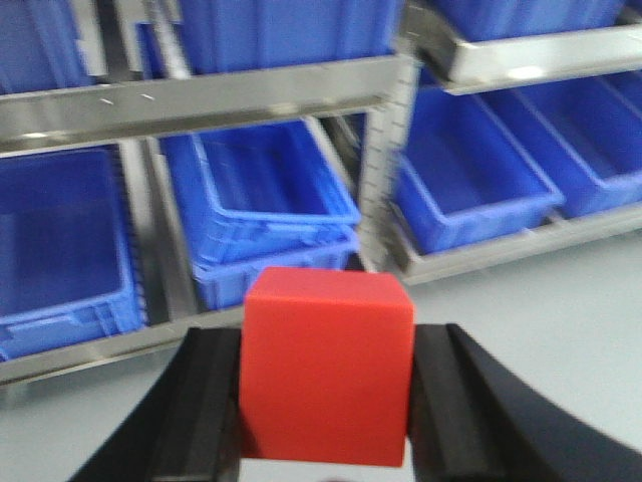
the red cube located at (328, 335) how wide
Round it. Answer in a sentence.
The true width of the red cube located at (328, 335) is 3 cm.
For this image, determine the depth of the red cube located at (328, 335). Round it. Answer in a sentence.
The estimated depth of the red cube located at (328, 335) from the camera is 10 cm.
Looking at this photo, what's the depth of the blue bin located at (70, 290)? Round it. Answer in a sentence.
In camera coordinates, the blue bin located at (70, 290) has a depth of 106 cm.
